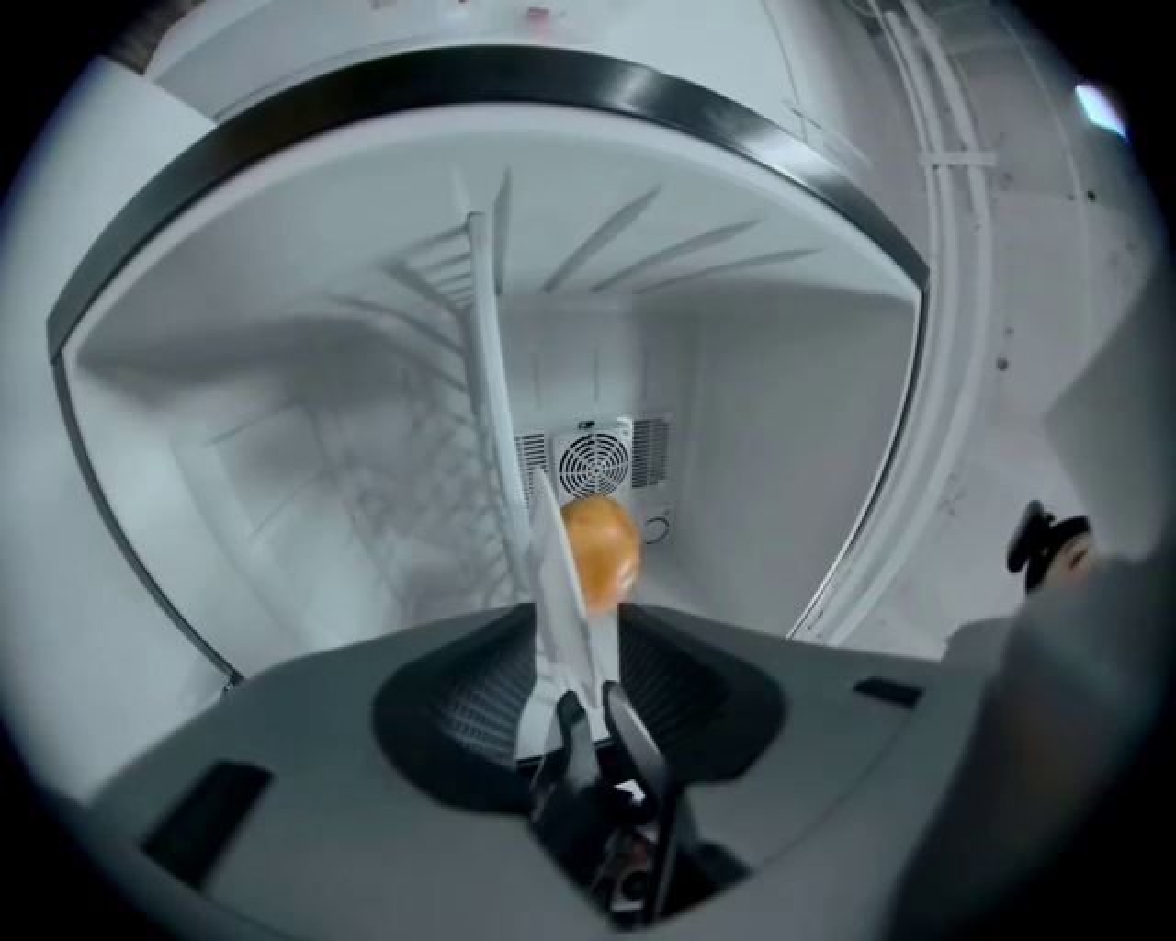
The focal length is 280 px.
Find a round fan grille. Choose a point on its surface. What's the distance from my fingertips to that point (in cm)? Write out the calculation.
Where the fingertips would meet: pixel (607, 597), depth ≈ 11.0 cm
Round fan grille: pixel (594, 465), depth ≈ 30.6 cm
Forward = object depth - fingertip depth = 30.6 - 11.0 = 19.6 cm
Right of the fingertips ≈ -0.2 cm
Down from the fingertips ≈ -5.8 cm
Straight-line distance = sqrt(forward^2 + right^2 + down^2) = sqrt(19.6^2 + (-0.2)^2 + (-5.8)^2) = 20.4 cm
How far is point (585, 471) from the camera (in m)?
0.31
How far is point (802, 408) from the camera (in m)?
0.19
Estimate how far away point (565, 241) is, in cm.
9.7
